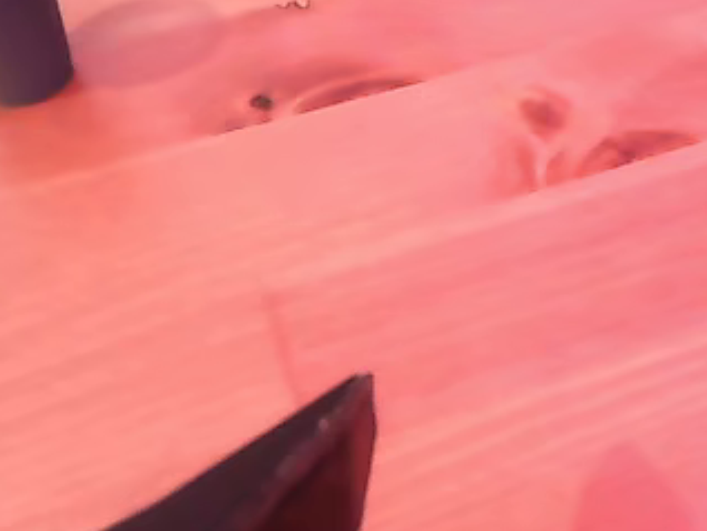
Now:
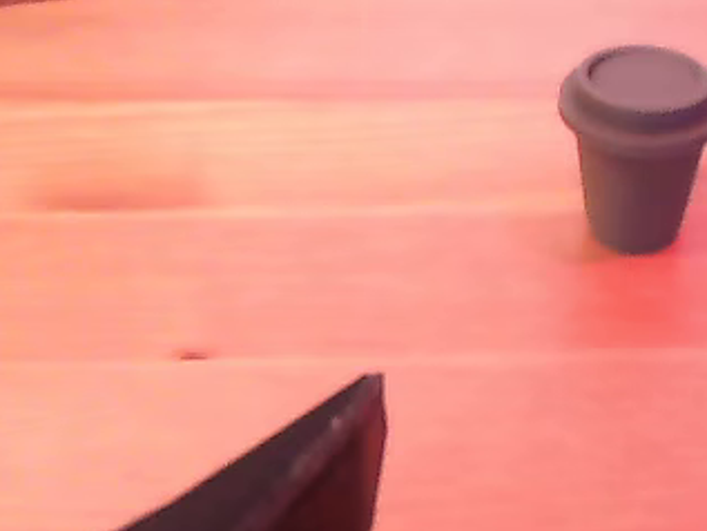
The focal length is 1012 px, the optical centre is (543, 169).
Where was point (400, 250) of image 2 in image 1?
out of view
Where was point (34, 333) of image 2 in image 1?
out of view
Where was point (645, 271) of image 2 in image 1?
[38, 116]
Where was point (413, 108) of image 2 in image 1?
out of view
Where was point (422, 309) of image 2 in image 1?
out of view
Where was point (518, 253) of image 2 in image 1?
out of view
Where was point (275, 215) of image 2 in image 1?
out of view
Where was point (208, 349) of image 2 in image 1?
out of view
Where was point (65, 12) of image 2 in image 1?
out of view
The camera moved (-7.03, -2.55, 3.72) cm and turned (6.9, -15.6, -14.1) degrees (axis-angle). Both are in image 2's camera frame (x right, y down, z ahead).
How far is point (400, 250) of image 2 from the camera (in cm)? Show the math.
Same point in image 1: out of view, so can't triangulate
Depth: about 23.2 cm
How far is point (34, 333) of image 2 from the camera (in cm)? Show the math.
Same point in image 1: out of view, so can't triangulate
Depth: about 21.2 cm
